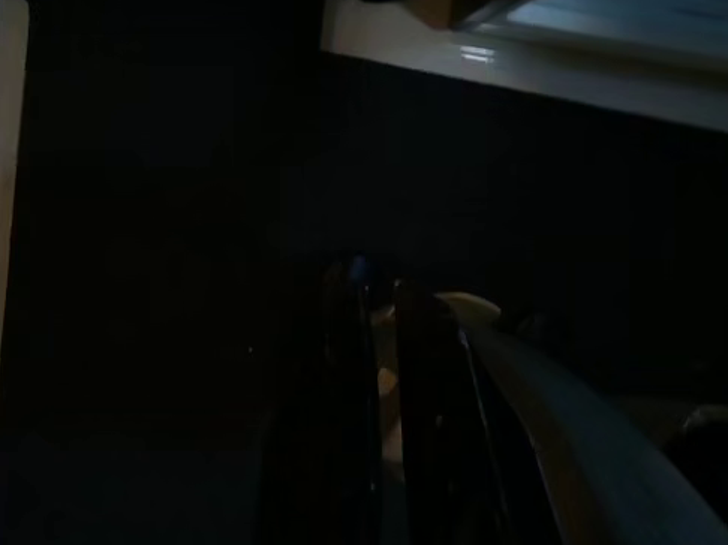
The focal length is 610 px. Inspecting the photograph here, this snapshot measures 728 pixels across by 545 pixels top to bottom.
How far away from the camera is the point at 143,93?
1.772 ft

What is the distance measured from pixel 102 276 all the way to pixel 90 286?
14 millimetres

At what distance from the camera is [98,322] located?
568 mm

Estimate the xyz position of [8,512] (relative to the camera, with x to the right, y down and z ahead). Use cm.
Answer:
(-33.3, 22.5, 57.4)

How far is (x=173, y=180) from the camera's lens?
0.56 m

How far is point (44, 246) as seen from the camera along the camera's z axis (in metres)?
0.54

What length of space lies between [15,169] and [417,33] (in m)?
0.39

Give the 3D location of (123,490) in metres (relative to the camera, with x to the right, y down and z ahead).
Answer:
(-0.234, 0.212, 0.600)

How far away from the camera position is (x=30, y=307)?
0.55 meters

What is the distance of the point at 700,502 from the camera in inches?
5.75

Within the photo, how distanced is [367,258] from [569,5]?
0.958ft

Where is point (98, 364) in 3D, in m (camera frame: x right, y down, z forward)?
(-0.251, 0.087, 0.575)

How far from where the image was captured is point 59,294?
55.3 centimetres

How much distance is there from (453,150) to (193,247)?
27.3 cm

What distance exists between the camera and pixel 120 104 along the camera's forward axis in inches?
21.13

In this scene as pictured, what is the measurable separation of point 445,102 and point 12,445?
0.53 metres

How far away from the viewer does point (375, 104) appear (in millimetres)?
588
